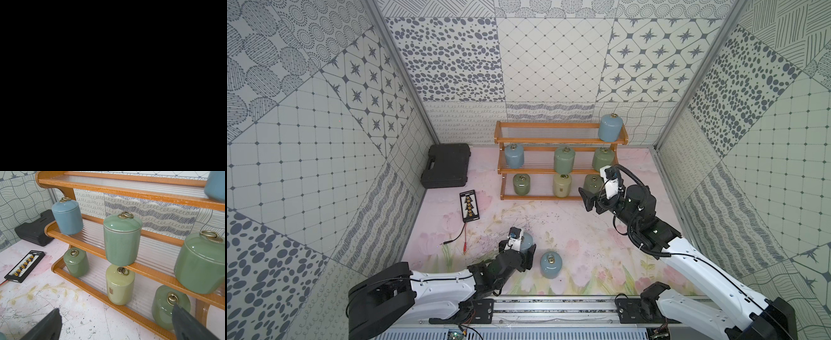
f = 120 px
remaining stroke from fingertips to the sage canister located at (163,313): 0.105 meters
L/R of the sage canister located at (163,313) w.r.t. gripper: right
